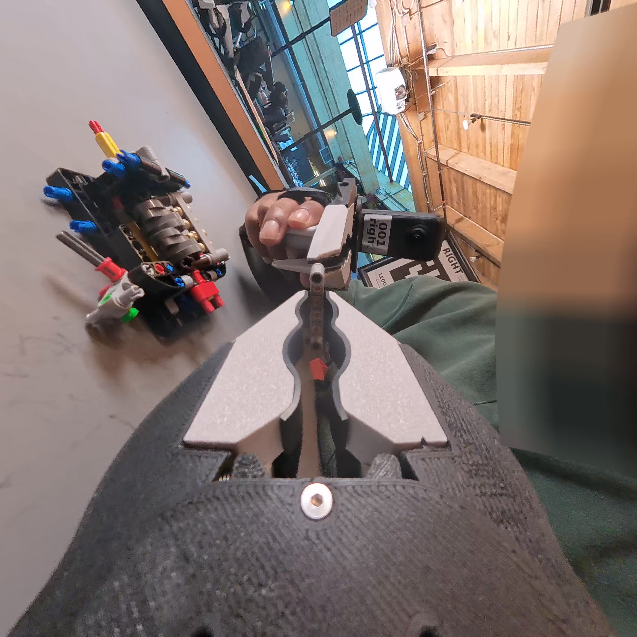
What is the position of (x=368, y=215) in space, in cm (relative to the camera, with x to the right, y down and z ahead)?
(5.3, -10.8, 28.0)

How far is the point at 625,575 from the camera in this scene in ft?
0.59

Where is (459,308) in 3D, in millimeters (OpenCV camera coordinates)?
(211, -15, 401)

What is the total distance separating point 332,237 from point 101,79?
22.5 cm

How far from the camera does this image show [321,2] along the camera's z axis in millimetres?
3948

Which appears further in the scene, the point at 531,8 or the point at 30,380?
the point at 531,8

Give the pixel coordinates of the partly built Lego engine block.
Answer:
(138,234)

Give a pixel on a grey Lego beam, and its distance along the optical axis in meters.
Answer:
[316,310], 0.133 meters

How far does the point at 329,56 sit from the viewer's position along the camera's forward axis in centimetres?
448.4

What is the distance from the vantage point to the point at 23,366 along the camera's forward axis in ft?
0.27

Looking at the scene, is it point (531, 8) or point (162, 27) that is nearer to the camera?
point (162, 27)

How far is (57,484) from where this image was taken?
7.8 centimetres

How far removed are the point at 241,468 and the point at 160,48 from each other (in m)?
0.61

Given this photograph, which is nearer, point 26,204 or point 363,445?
point 363,445

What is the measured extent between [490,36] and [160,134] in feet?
14.82

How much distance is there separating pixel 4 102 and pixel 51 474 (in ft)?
0.52

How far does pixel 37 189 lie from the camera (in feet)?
0.38

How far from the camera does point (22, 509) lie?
0.228 feet

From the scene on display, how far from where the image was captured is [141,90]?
0.881 feet
